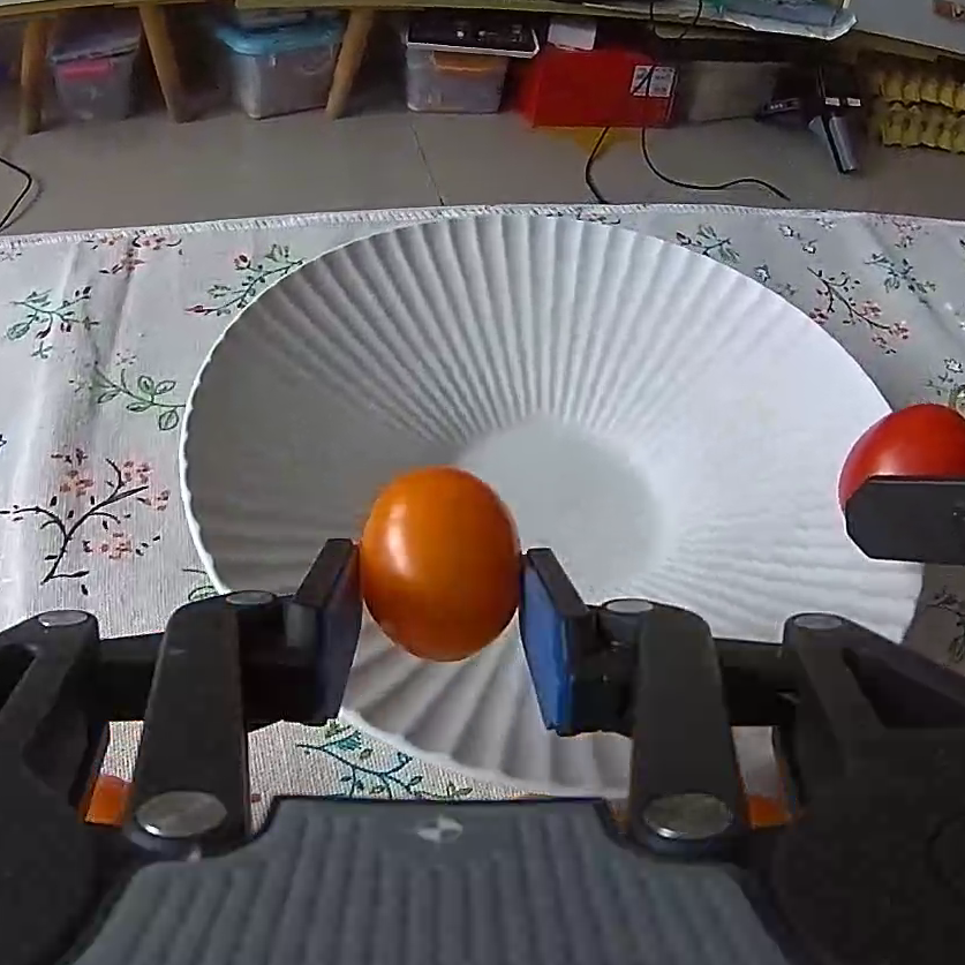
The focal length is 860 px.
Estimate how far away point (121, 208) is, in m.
0.974
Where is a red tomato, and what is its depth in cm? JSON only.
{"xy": [921, 439], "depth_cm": 16.8}
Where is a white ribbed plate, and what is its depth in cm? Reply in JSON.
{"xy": [665, 423], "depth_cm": 27.4}
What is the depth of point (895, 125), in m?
1.327
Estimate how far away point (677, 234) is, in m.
0.384
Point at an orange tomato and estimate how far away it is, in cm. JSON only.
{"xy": [440, 553], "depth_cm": 13.6}
